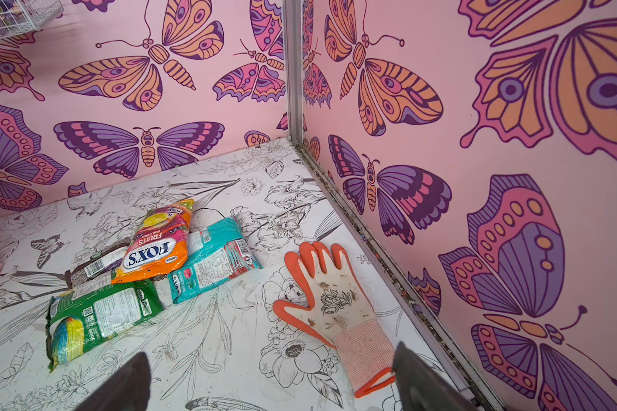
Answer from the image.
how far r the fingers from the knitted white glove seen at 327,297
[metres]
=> 0.300 metres.
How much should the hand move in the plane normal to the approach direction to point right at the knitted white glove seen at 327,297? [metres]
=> 0.086 metres right, 0.177 metres down.
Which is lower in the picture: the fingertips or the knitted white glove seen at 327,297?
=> The fingertips.
